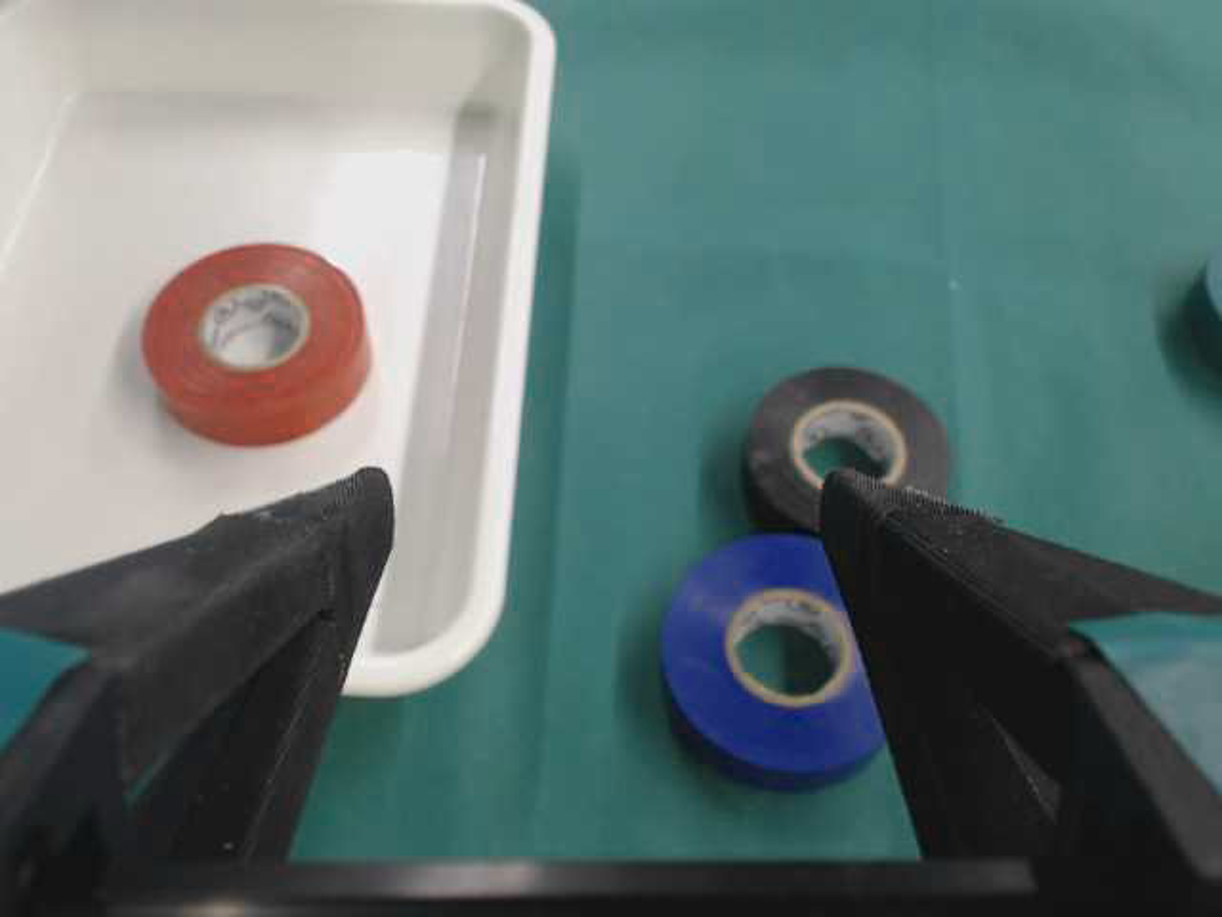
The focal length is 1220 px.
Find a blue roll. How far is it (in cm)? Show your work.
Position in the image: (774, 740)
Opposite edges: (723, 550), (798, 788)
Apparent span = √((798 − 723)² + (788 − 550)²) = 250 px
True span ≈ 7.3 cm
Distance = focal length × true span ÷ apparent span = 1220 × 7.3 ÷ 250 = 35.6 cm
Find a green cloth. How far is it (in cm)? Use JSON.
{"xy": [957, 199], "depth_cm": 48.2}
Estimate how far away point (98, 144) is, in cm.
48.6
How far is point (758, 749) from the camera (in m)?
0.338
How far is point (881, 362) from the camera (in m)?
0.437
